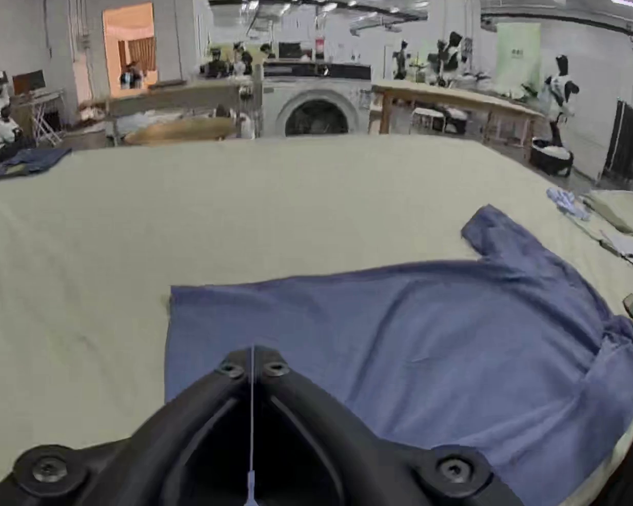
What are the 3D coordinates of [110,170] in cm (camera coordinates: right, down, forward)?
(-55.4, -22.1, 63.2)

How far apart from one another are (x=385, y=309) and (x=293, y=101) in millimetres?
1288

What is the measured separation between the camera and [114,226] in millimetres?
414

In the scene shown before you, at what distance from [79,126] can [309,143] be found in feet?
17.58

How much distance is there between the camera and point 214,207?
1.644ft

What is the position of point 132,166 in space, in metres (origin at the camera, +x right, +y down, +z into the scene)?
(-0.498, -0.233, 0.661)

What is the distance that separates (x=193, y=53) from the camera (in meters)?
4.55

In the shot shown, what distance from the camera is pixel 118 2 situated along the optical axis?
3.31 metres

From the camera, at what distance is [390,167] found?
2.514 ft

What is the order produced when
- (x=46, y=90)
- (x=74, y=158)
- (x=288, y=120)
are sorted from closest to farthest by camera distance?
(x=74, y=158) → (x=288, y=120) → (x=46, y=90)

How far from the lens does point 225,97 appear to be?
4.272 ft

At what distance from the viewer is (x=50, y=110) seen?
10.215 feet

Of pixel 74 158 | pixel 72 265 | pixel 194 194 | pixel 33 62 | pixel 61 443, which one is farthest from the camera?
pixel 33 62

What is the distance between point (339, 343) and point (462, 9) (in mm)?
7526

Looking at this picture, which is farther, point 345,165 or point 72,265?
point 345,165

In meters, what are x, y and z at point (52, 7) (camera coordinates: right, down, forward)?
(-4.535, -4.500, 2.359)

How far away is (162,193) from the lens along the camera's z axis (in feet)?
1.76

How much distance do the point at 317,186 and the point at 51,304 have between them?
53.7 cm

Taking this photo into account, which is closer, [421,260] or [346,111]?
[421,260]

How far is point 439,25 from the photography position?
4843 mm

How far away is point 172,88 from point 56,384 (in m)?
1.44

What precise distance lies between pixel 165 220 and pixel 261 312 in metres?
0.27

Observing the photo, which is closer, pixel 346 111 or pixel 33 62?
pixel 346 111
